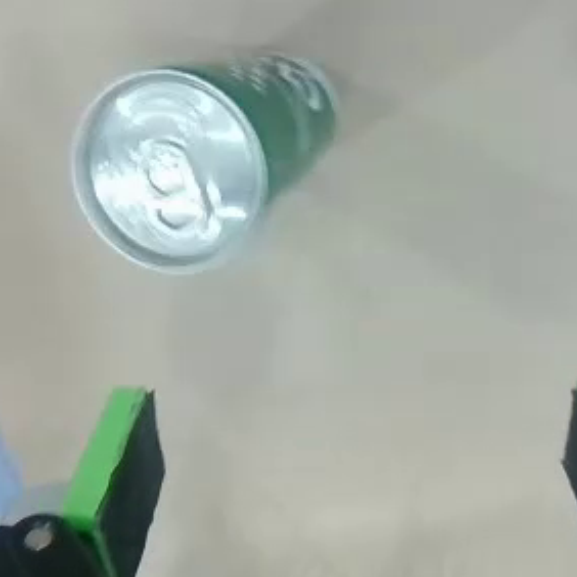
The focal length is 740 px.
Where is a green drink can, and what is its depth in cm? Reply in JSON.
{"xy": [187, 148], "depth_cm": 18.5}
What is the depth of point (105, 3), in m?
0.310
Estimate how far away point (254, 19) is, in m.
0.302
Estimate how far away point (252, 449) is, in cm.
35.0
